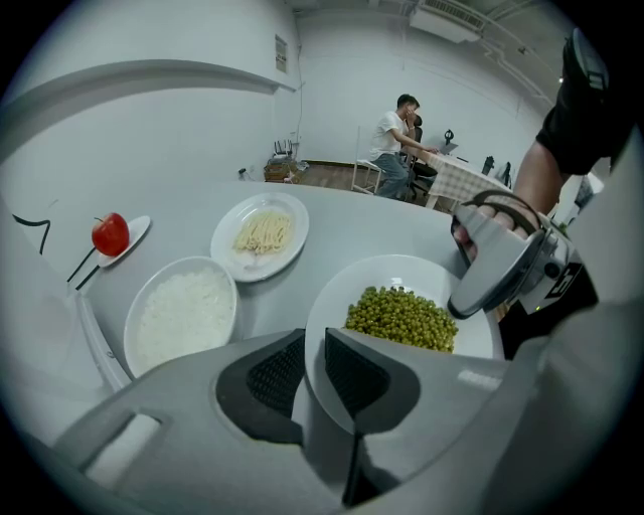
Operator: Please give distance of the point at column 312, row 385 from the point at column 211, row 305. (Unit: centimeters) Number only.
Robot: 9.1
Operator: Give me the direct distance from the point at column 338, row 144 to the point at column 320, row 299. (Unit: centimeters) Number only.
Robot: 330.1
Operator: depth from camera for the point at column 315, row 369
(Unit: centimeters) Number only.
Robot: 10.2
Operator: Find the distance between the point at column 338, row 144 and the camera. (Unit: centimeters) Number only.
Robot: 256.1
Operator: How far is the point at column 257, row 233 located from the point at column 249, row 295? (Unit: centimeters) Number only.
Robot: 7.9
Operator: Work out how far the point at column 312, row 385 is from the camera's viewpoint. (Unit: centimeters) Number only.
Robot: 8.9
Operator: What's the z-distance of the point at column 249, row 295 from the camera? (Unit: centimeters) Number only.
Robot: 13.8
